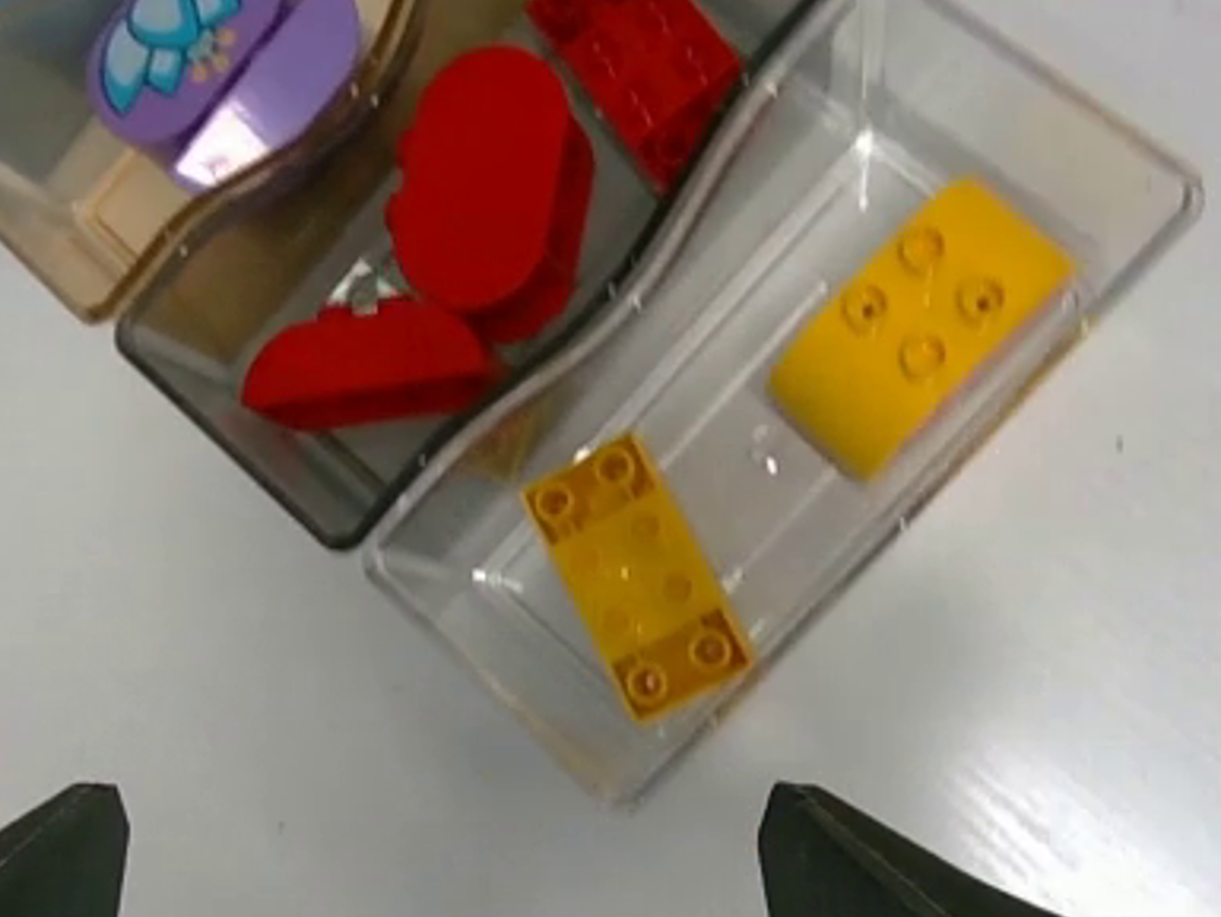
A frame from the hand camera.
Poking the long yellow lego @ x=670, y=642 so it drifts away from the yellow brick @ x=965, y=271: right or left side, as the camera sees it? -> right
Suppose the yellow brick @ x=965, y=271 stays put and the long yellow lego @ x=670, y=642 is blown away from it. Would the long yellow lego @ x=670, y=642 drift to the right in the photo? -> no
